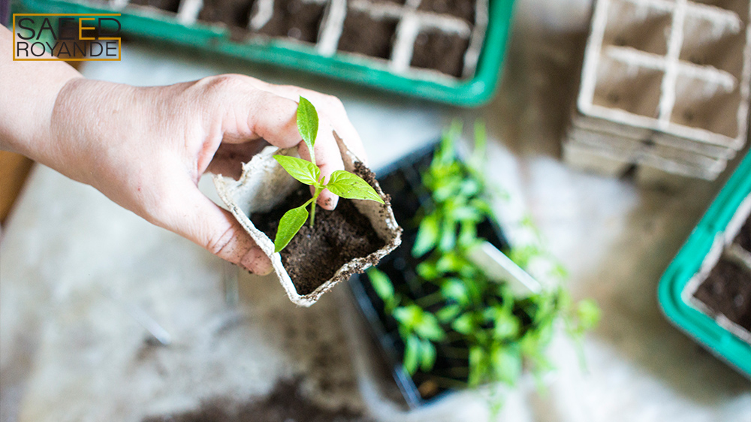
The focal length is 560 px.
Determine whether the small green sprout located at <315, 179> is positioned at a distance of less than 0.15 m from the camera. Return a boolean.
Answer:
false
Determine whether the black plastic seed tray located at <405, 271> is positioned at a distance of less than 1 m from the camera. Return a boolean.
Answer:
true
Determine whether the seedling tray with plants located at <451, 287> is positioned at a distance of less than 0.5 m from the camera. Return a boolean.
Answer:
true
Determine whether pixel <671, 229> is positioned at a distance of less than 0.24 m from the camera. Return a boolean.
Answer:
false
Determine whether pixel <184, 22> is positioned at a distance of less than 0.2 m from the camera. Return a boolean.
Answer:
false
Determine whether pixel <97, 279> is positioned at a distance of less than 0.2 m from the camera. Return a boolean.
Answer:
false
